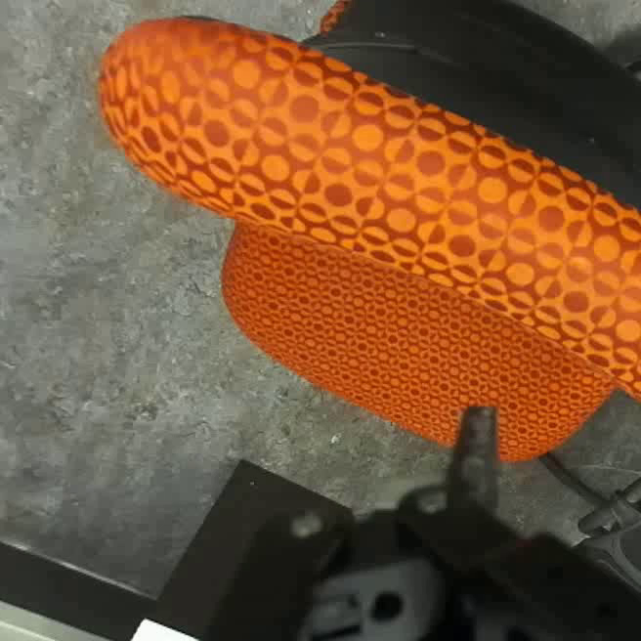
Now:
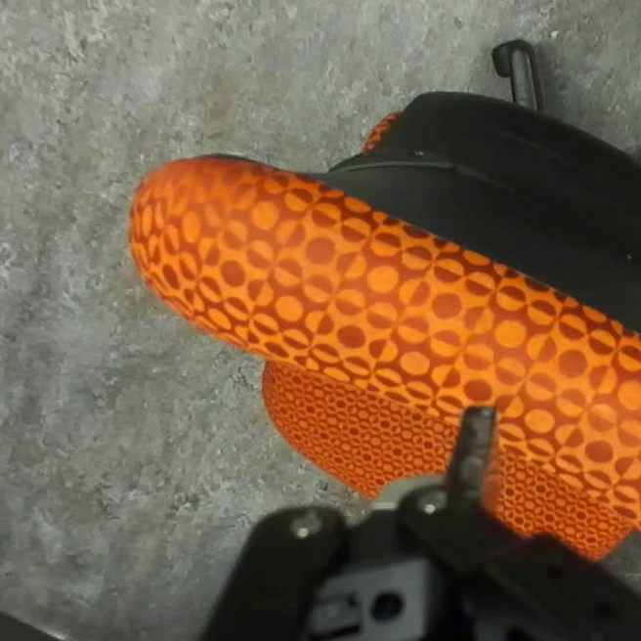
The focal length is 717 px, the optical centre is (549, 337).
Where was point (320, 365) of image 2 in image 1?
[307, 226]
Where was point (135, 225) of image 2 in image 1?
[108, 88]
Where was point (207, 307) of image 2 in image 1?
[191, 169]
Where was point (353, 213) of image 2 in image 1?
[334, 73]
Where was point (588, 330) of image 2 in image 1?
[565, 188]
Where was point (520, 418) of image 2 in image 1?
[501, 272]
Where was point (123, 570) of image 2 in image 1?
[83, 480]
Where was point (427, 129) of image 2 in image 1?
[386, 9]
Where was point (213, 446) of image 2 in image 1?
[168, 354]
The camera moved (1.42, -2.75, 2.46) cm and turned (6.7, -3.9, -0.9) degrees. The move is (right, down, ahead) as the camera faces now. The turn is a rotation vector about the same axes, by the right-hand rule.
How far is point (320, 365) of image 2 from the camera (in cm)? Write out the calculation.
In image 1: (307, 226)
Lens distortion: small
With the camera's turn undone = (307, 226) rotated by (-6.7, 3.9, 0.9) degrees = (364, 309)
Disparity in y = 309 - 365 = -56 px
Pixels from centre = 309 - 337 = -28 px
Depth = (focal length · move down - pixels from centre · move ahead) / disparity = (717 · (-2.75) - (-28) · 2.46) / (-56) = (-1971.75 - (-68.88)) / (-56) = -1902.87 / (-56) = 34.0 cm
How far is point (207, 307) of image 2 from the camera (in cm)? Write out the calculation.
In image 1: (191, 169)
Lens distortion: small
With the camera's turn undone = (191, 169) rotated by (-6.7, 3.9, 0.9) degrees = (258, 254)
Disparity in y = 254 - 307 = -53 px
Pixels from centre = 254 - 337 = -83 px
Depth = (focal length · move down - pixels from centre · move ahead) / disparity = (717 · (-2.75) - (-83) · 2.46) / (-53) = (-1971.75 - (-204.18)) / (-53) = -1767.57 / (-53) = 33.4 cm
